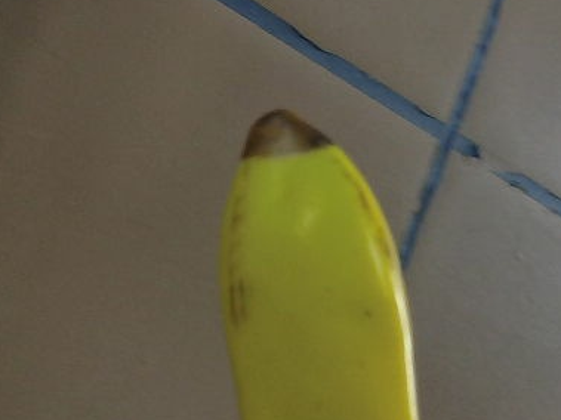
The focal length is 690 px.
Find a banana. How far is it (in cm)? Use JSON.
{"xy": [318, 330], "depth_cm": 11.7}
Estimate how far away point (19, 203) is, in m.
0.31
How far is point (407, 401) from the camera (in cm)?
12.2
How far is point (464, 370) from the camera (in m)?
0.45
